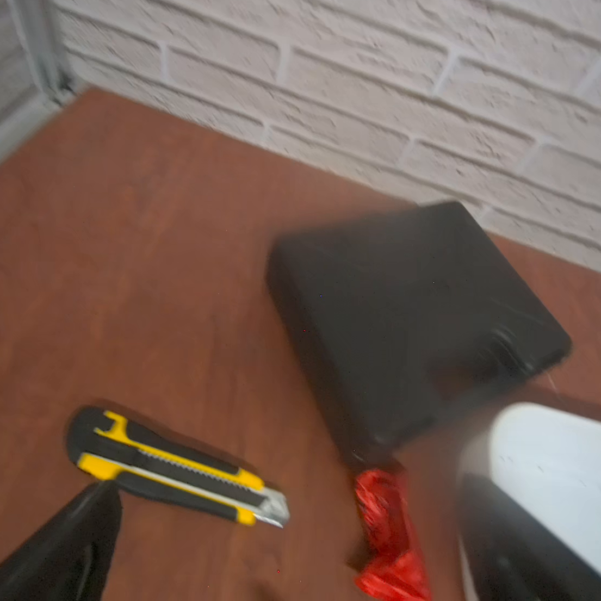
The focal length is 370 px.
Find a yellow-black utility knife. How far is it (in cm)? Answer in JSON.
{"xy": [155, 468], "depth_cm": 25.4}
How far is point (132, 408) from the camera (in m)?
0.284
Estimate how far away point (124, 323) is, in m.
0.320
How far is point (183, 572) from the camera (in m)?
0.238
